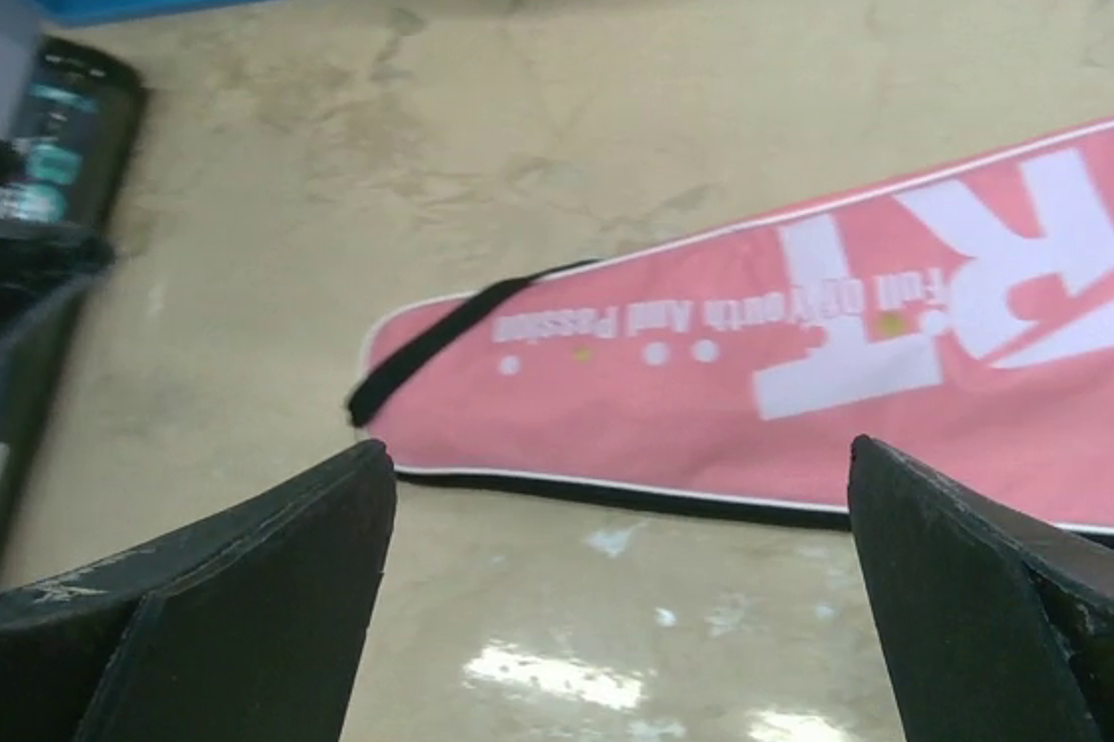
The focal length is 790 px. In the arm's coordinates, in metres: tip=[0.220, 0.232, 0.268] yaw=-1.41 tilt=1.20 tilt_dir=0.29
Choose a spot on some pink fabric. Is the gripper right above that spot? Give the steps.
Pink fabric: at (1021, 313)
Going straight down, the gripper lands at: (781, 547)
Offset right in the image ≈ 0.115 m
Offset up in the image ≈ 0.097 m
Image right, in the arm's axes = (cos(yaw), sin(yaw)) = (cos(-1.41), sin(-1.41)) = (0.160, -0.987)
Image up, in the arm's axes = (-sin(yaw), cos(yaw)) = (0.987, 0.160)
Move = offset right × image right + offset up × image up = 0.115 × (0.160, -0.987) + 0.097 × (0.987, 0.160) = (0.114, -0.098) m
Goal = tip + move = (0.220, 0.232) + (0.114, -0.098) = (0.334, 0.134) m
Length of the move = √(0.114² + (-0.098)²) = 0.150 m
Lined up (within 0.02 m)? 0.150 ≥ 0.02, so no
